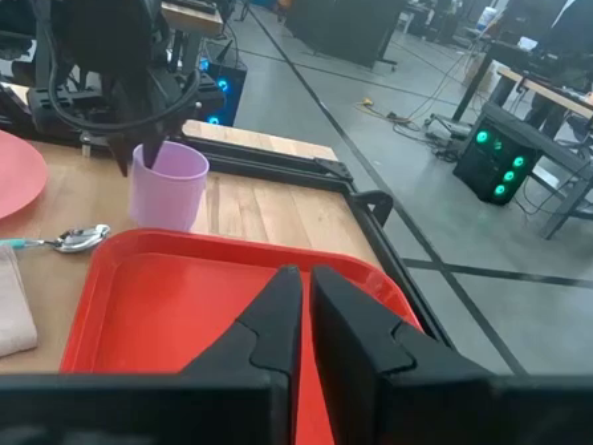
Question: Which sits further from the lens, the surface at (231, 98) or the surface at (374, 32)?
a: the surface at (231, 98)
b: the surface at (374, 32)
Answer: b

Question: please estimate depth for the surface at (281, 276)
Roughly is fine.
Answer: 0.1 meters

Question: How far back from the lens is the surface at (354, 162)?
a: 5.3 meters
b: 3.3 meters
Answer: b

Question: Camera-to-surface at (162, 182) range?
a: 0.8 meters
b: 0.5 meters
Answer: b

